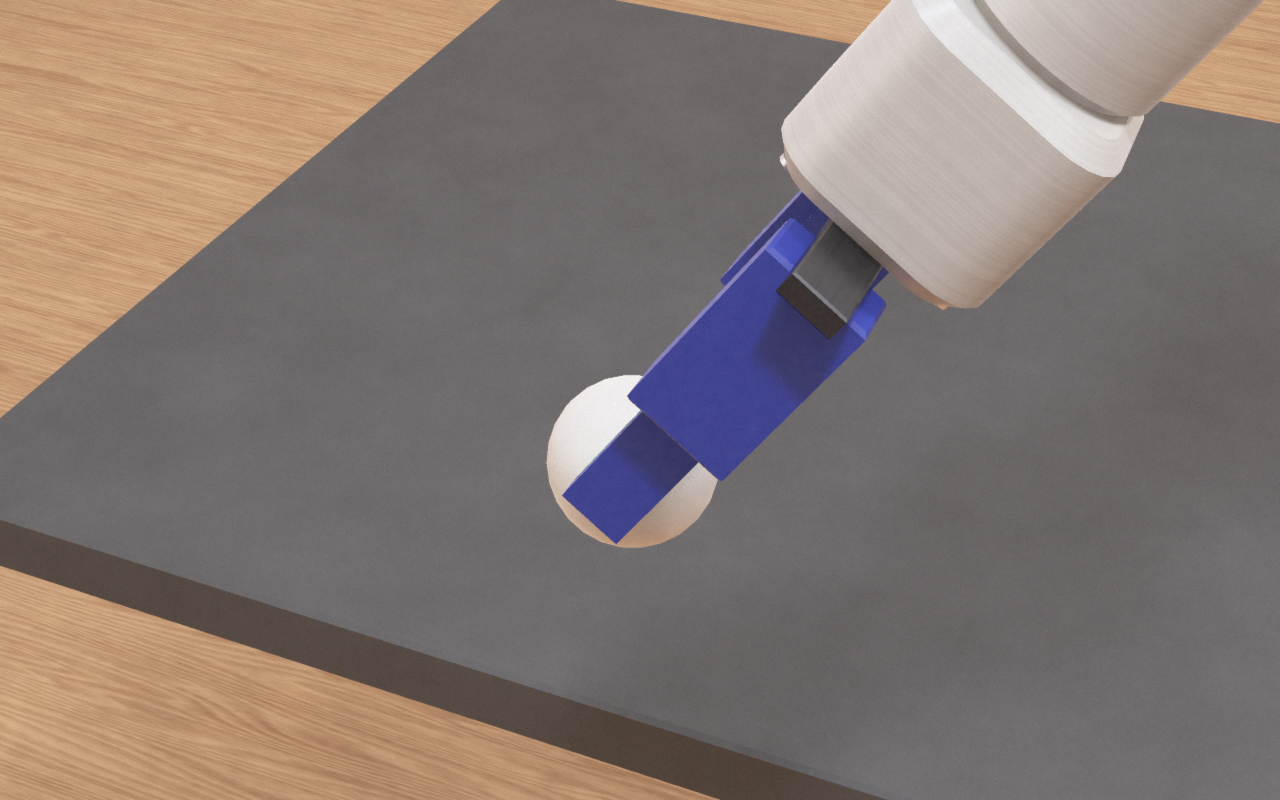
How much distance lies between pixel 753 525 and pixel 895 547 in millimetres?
57

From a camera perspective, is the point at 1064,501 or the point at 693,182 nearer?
the point at 1064,501

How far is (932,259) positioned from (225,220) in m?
2.046

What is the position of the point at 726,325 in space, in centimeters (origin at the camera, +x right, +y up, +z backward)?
(1.7, 1.5, -42.8)

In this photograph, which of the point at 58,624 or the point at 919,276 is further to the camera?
the point at 58,624

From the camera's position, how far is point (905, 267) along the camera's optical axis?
42.0 centimetres

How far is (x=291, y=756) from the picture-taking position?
170.6cm

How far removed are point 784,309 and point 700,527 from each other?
17.05 inches

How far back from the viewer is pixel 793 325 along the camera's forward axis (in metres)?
0.423

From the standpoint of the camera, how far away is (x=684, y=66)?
117.7 centimetres

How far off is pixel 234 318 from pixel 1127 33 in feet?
2.121

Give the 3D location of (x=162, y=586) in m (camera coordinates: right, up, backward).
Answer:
(-0.186, -0.073, -0.841)

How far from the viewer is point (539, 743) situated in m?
1.714

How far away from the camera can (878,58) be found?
0.407 m

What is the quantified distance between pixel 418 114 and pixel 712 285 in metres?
0.229

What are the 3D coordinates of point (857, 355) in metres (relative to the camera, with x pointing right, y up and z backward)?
(0.096, 0.020, -0.946)

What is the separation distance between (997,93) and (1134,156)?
71.6 cm

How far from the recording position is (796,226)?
0.429 metres

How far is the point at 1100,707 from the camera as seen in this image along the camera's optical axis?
763 mm

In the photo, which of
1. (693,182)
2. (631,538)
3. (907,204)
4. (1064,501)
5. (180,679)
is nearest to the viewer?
(907,204)

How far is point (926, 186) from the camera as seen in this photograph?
0.411m

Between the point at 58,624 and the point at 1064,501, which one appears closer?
the point at 1064,501

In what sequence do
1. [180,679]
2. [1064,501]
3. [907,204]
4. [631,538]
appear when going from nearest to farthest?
[907,204] < [631,538] < [1064,501] < [180,679]
